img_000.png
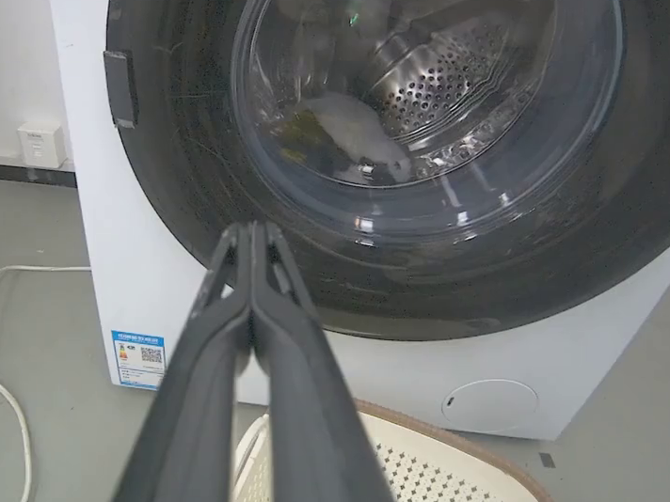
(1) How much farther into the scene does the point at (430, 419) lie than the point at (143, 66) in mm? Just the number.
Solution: 323
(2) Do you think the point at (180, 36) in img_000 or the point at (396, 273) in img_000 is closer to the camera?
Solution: point at (180, 36) in img_000
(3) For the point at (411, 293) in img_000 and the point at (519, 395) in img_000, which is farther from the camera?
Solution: point at (519, 395) in img_000
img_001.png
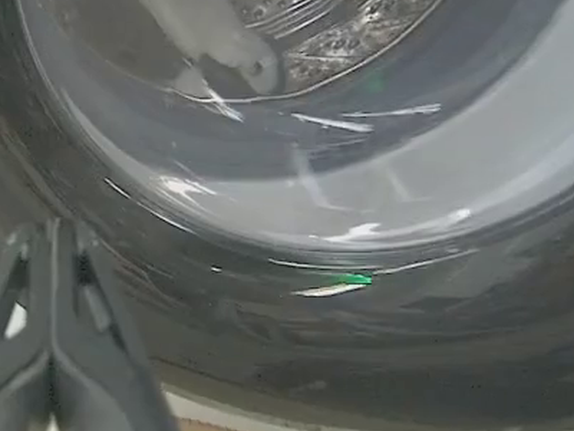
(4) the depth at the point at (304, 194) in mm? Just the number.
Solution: 476
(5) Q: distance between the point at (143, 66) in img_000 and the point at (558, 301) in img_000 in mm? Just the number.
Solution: 420
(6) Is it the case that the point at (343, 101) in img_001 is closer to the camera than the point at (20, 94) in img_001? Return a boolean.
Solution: False
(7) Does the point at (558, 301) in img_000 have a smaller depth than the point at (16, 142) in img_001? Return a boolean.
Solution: False
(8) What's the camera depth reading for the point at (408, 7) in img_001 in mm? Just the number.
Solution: 452
